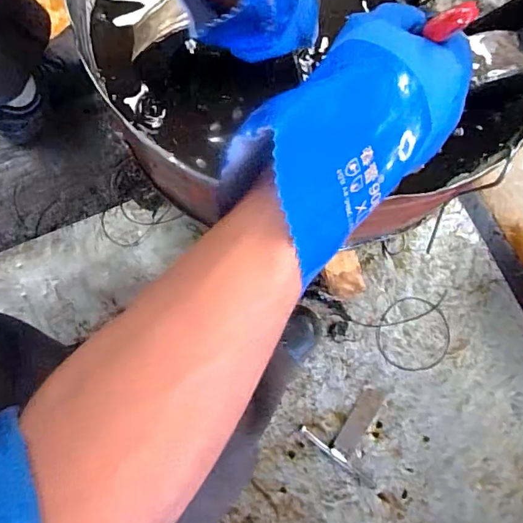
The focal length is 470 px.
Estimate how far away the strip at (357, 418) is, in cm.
79.7
